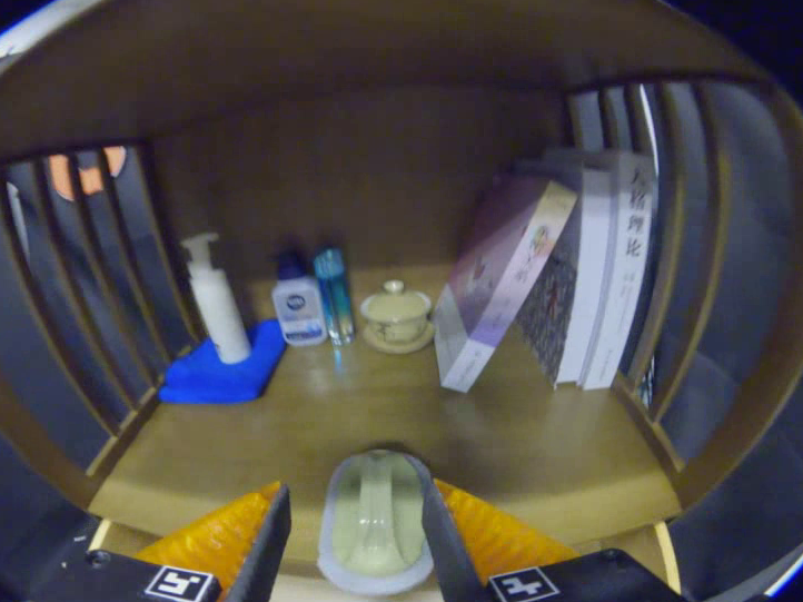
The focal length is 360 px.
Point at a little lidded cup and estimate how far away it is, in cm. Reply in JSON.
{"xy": [397, 314], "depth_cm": 39.4}
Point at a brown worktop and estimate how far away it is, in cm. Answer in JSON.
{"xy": [373, 407], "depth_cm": 35.0}
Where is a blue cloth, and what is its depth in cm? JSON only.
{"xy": [222, 377], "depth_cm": 38.6}
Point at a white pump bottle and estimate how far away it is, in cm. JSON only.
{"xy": [217, 297], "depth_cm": 39.0}
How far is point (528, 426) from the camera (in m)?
0.292
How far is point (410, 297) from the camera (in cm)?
41.6
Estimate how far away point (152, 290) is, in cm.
40.0
